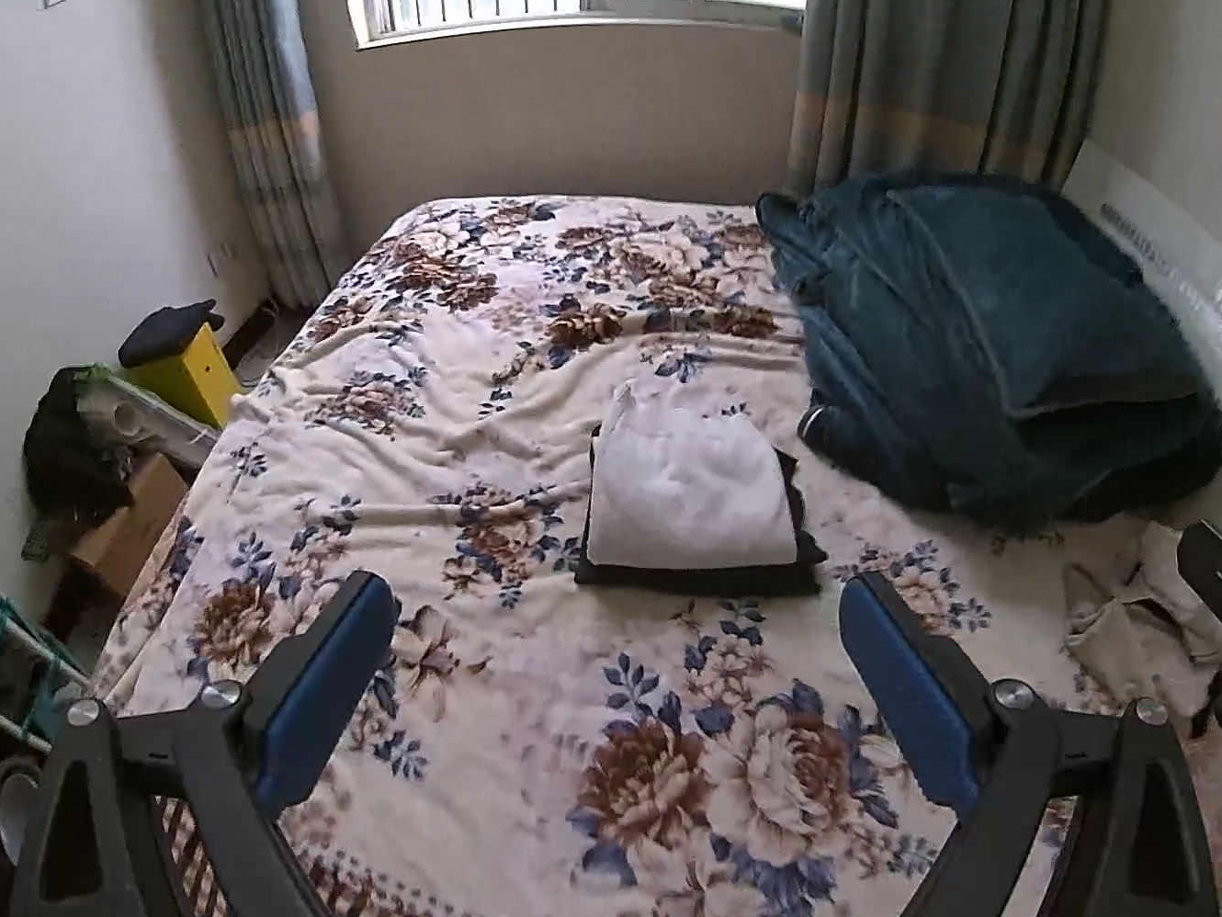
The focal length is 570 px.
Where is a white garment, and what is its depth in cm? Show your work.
Pixel: (688, 492)
Endpoints: (592, 472), (784, 488)
Size in pixels = sqrt((784 - 592)^2 + (488 - 472)^2) = 193 px
Real size ≈ 23.5 cm
Distance = focal length * real size / size in pixels = 570 * 23.5 / 193 = 69.4 cm
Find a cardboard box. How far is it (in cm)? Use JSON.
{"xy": [147, 516], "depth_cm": 105.6}
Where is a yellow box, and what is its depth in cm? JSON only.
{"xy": [198, 383], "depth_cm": 126.0}
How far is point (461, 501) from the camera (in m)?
0.730
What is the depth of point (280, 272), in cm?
178.0
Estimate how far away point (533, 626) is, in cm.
61.0
